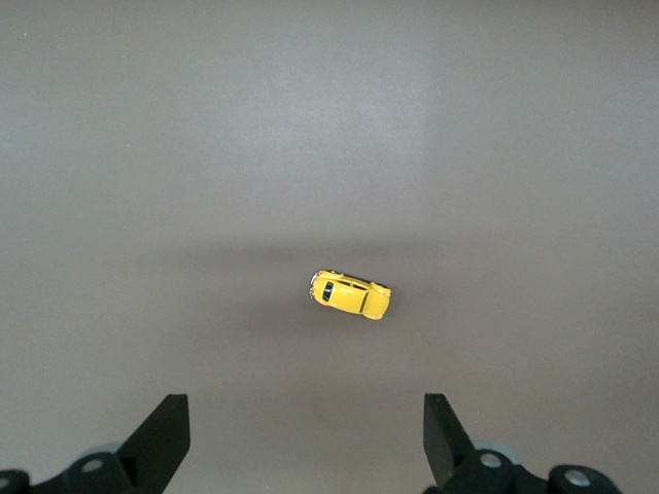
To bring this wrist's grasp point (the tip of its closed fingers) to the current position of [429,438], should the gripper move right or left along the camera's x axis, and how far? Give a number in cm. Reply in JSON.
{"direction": "right", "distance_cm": 4.4}

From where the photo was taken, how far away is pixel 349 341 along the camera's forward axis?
0.569m

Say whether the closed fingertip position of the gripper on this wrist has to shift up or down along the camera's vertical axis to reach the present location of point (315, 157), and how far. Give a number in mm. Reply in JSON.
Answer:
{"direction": "up", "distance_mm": 184}

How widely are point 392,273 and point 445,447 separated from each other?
17.14 inches

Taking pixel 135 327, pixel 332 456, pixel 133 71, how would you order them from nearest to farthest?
pixel 133 71
pixel 135 327
pixel 332 456

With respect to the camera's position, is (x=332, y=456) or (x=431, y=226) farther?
(x=332, y=456)

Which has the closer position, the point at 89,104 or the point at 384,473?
the point at 89,104

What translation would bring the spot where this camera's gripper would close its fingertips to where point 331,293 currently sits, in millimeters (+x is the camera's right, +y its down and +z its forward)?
(8, -7, 355)

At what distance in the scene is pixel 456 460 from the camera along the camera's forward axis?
0.371 feet

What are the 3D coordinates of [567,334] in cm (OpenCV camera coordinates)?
(34.3, 12.2, 57.7)

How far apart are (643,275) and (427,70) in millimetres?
421

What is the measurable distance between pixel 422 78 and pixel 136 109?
1.194ft

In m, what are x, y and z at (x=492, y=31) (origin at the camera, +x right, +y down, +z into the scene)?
(0.201, -0.276, 0.496)

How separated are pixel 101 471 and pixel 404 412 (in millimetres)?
550

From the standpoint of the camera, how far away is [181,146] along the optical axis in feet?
1.674

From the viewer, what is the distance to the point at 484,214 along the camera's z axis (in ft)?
1.772

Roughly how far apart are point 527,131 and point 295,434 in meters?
0.539

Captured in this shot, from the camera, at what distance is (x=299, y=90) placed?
1.645 ft

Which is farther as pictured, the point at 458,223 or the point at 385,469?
the point at 385,469

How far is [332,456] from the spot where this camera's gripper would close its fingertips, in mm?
506

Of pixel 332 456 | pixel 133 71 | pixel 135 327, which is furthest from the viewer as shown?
pixel 332 456

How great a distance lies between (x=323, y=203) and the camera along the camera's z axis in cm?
53.0

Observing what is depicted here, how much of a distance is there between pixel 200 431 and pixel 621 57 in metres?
0.771

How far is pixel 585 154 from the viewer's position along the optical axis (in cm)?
52.9

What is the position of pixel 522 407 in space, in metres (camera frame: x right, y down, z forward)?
(0.286, 0.235, 0.597)

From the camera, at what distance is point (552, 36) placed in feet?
1.640

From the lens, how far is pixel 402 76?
502 millimetres
